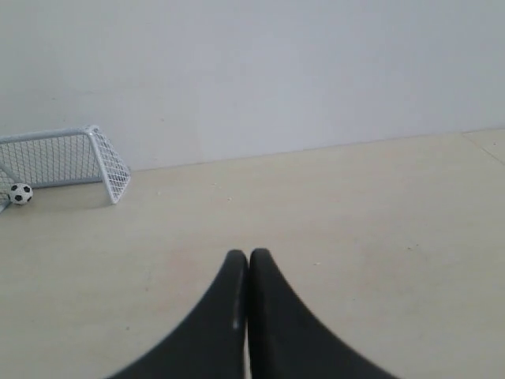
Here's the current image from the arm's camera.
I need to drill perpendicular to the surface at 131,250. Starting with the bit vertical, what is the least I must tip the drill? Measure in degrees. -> Roughly 0°
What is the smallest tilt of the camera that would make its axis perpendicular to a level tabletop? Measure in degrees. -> Roughly 60°
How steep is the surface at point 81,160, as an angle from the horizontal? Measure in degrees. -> Roughly 81°
